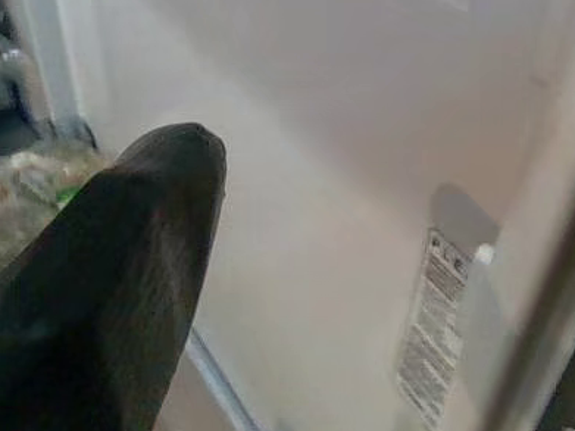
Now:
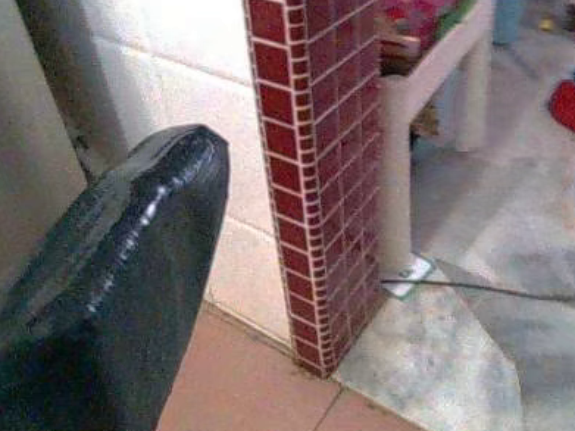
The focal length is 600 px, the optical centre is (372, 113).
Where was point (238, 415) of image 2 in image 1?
out of view
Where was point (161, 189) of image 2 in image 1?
on the gripper
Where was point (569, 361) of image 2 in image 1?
out of view
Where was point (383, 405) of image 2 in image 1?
out of view
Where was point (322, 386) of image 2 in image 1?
out of view
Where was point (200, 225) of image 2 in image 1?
on the gripper
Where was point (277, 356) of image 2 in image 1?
out of view
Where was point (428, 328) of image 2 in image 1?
out of view
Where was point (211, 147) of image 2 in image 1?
on the gripper
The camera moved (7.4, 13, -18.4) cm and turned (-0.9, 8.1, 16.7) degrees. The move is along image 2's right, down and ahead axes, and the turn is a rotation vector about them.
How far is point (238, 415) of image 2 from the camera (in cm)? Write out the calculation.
Same point in image 1: out of view, so can't triangulate
Depth by eye ≈ 84.9 cm
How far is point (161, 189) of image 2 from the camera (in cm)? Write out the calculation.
Same point in image 1: it moves with the camera, so can't triangulate
Depth by eye ≈ 7.5 cm
